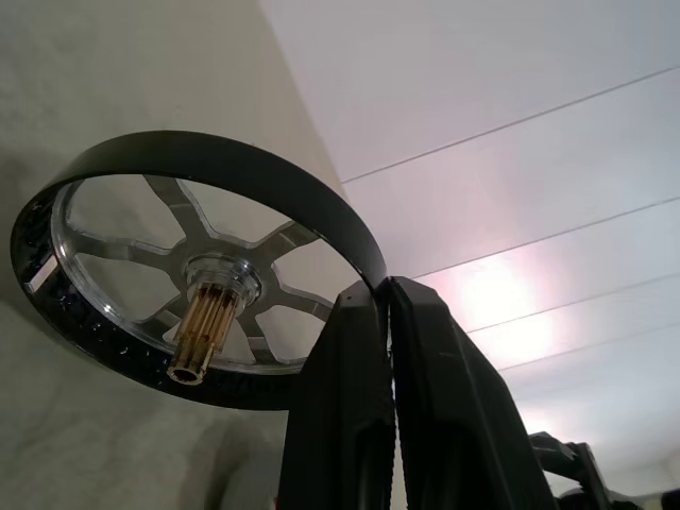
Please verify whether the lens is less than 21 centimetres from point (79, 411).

yes

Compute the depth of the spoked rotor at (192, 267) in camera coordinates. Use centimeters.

11.1

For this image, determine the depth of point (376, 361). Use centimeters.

6.7

